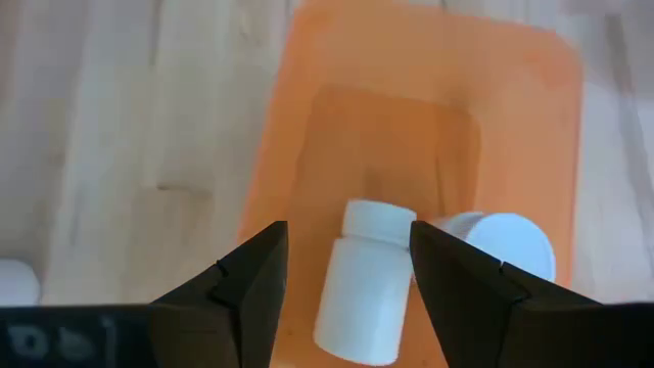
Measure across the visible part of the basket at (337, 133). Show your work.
Physical span ≈ 19.5 cm
Opposite edges: (252, 179), (574, 196)
Span in pixels = √((574 - 252)² + (196 - 179)²) = 322 px
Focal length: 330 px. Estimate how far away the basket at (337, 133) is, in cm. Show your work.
Depth = focal length × physical span / span in pixels = 330 × 19.5 / 322 = 20.0 cm
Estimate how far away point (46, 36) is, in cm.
21.3
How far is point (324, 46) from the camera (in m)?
0.216
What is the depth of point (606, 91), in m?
0.215
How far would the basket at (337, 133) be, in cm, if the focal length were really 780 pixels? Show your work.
Depth = focal length × physical span / span in pixels = 780 × 19.5 / 322 = 47.2 cm
